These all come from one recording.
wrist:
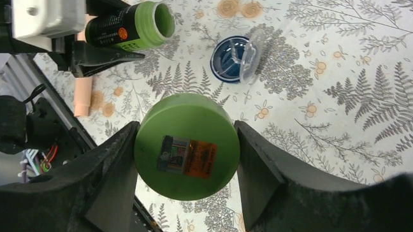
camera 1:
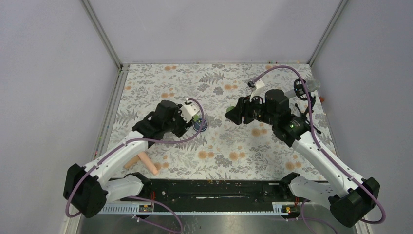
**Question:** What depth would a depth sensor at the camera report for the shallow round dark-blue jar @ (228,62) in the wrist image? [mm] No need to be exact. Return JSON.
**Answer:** {"estimate_mm": 414}

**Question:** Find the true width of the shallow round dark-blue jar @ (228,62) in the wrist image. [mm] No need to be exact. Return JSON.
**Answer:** {"estimate_mm": 74}

